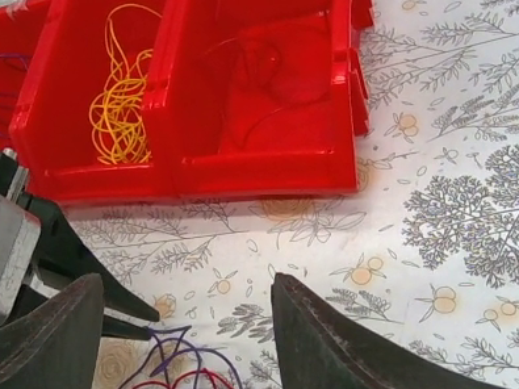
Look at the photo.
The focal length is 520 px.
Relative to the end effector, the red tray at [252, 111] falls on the right.
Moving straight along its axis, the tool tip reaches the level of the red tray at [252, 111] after 232 mm.
